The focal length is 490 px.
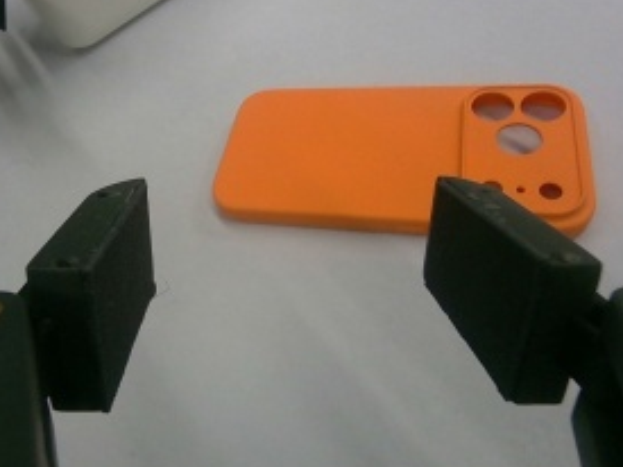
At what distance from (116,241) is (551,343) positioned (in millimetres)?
73

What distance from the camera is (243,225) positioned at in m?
0.222

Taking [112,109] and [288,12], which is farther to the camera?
[288,12]

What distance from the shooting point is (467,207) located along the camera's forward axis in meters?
0.096

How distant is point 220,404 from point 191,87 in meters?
0.183

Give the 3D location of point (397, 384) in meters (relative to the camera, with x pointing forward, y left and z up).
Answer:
(0.176, -0.029, -0.052)

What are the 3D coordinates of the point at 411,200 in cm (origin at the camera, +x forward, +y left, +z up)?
(20.2, -3.9, 1.3)

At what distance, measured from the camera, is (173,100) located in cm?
27.7

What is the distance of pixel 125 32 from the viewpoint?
1.061ft

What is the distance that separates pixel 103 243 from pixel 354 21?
0.821 ft

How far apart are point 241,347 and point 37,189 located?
0.157 m

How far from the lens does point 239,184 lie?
0.725 ft

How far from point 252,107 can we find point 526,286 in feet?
0.628

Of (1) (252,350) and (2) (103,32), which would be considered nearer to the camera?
(1) (252,350)

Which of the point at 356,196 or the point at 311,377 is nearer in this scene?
the point at 311,377

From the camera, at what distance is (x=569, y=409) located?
0.540 ft

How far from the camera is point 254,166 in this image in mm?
225

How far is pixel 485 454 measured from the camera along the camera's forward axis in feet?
0.528

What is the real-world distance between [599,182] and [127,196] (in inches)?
7.37

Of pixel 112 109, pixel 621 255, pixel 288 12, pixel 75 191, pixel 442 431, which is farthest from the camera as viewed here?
pixel 288 12

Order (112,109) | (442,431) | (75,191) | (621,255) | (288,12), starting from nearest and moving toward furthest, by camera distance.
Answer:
1. (442,431)
2. (621,255)
3. (75,191)
4. (112,109)
5. (288,12)

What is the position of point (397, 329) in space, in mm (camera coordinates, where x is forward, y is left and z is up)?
(187, -31, -35)

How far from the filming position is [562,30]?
0.838ft
